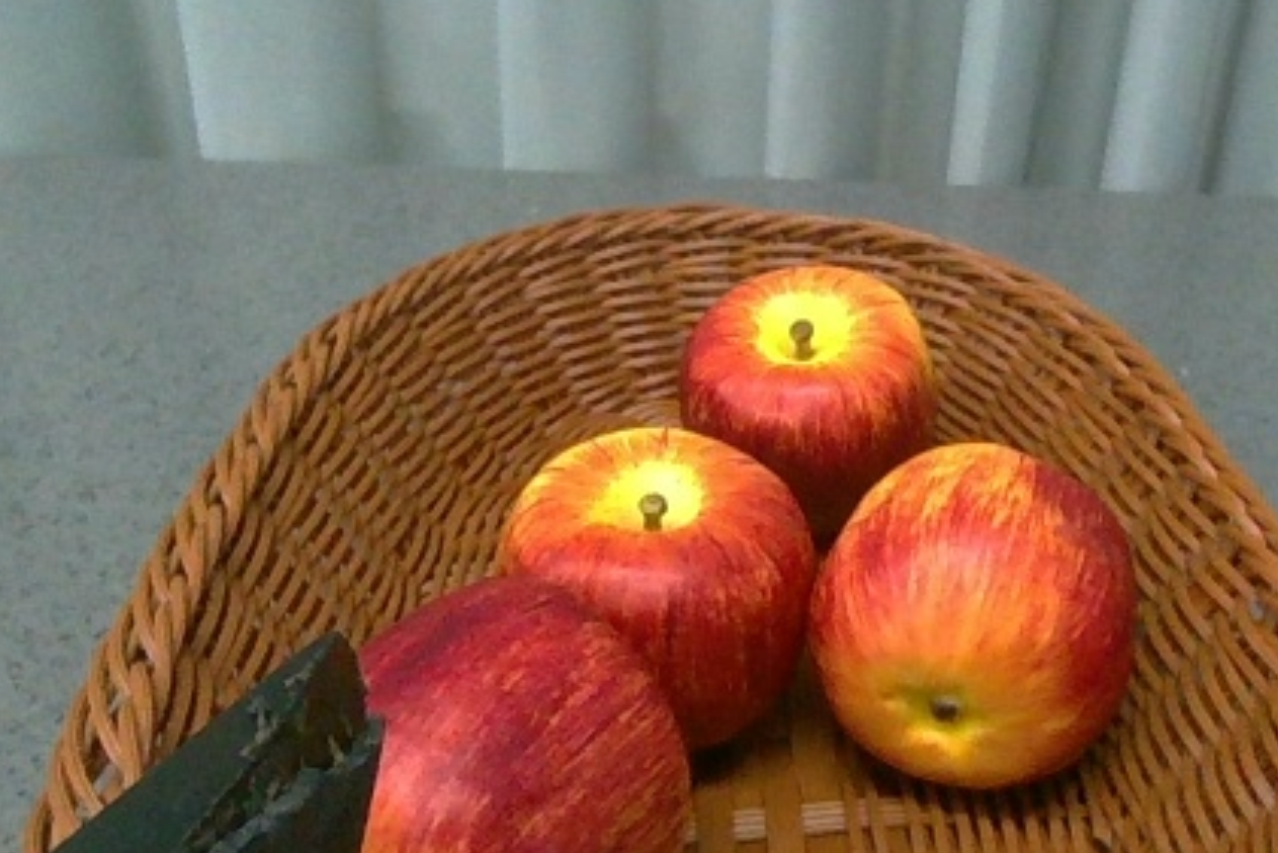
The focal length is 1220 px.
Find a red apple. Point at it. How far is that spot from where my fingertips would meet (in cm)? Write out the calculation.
Where the fingertips would meet: pixel (846, 652), depth ≈ 10.2 cm
Red apple: pixel (657, 523), depth ≈ 25.2 cm
Ahead = object depth - fingertip depth = 25.2 - 10.2 = 15.0 cm
Right of the fingertips ≈ -2.6 cm
Down from the fingertips ≈ 0.5 cm
Distance = sqrt(ahead^2 + right^2 + down^2) = sqrt(15.0^2 + (-2.6)^2 + 0.5^2) = 15.2 cm
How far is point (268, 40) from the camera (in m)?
0.612
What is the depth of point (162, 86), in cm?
66.0
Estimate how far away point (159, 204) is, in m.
0.583
